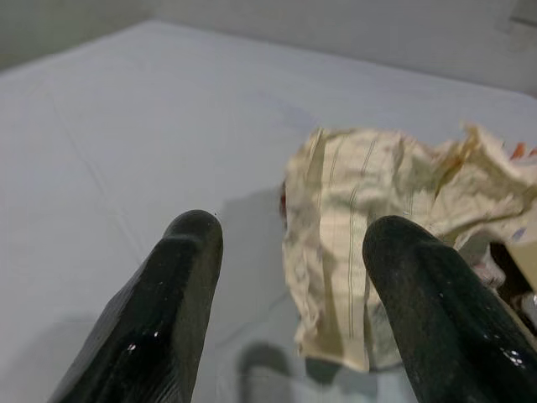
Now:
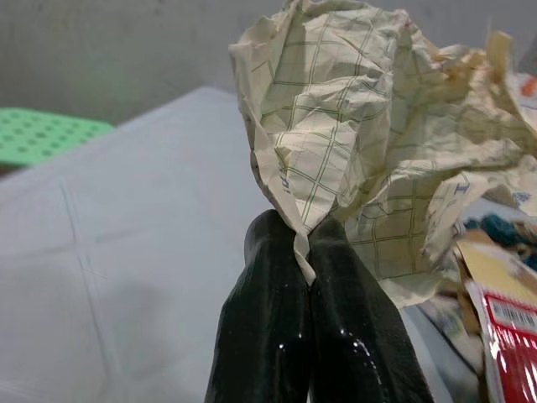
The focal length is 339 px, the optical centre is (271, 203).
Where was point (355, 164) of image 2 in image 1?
moved
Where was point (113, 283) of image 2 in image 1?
out of view
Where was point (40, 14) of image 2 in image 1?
out of view
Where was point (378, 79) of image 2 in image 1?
moved
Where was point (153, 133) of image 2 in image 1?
[50, 86]
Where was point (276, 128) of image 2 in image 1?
moved
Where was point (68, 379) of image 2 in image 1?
out of view
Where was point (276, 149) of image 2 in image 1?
moved
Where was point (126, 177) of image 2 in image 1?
out of view
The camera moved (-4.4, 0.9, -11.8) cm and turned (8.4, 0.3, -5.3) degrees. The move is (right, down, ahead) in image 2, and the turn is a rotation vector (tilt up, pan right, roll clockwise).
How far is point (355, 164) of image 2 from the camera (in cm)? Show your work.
Match in image 1: it moved, so can't triangulate
Depth by eye ~ 11.5 cm
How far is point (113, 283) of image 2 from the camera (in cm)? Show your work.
Match in image 1: out of view, so can't triangulate
Depth by eye ~ 21.3 cm
